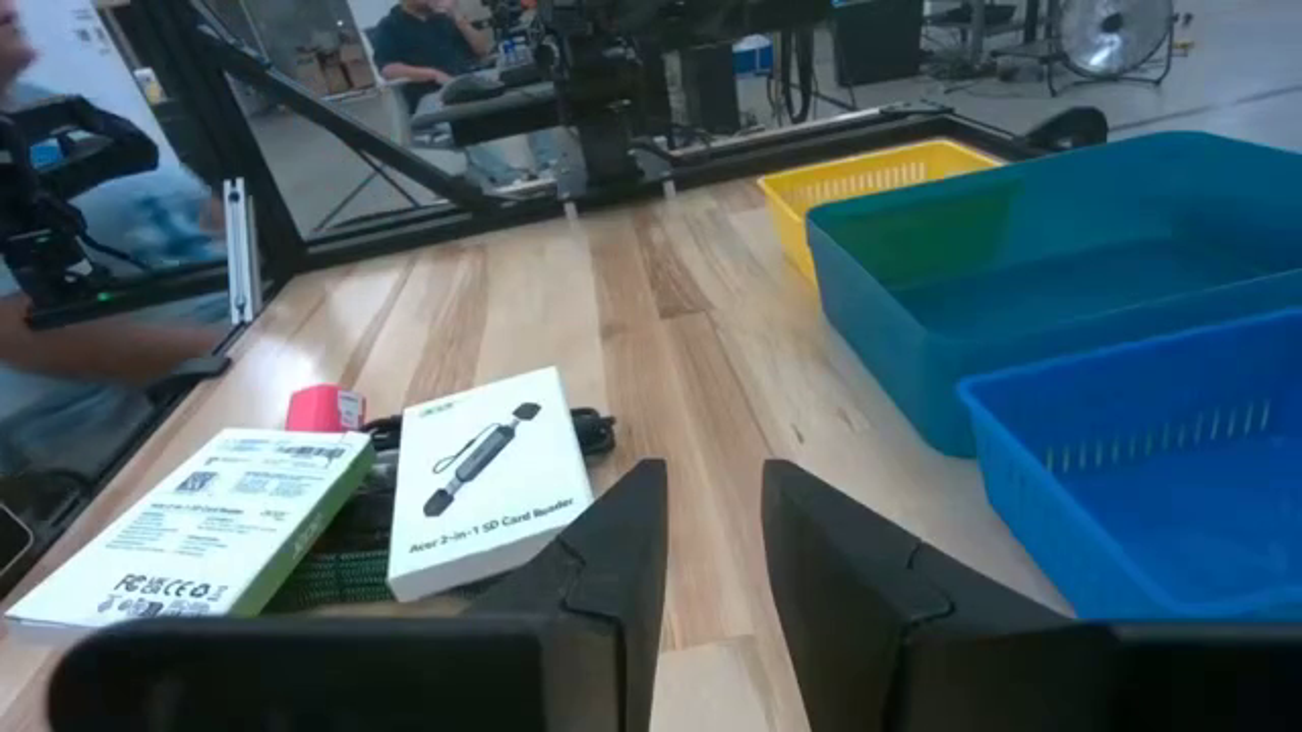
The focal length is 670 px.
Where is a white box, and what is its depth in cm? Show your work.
Position in the image: (517, 501)
Edge pixels: (395, 508), (580, 455)
Apparent size = √((580 - 395)² + (508 - 455)²) = 192 px
Physical size ≈ 8.3 cm
Distance = focal length · physical size / apparent size = 670 · 8.3 / 192 = 29.0 cm
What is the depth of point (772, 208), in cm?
49.4
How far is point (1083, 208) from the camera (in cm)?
43.3
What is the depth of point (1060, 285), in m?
0.416
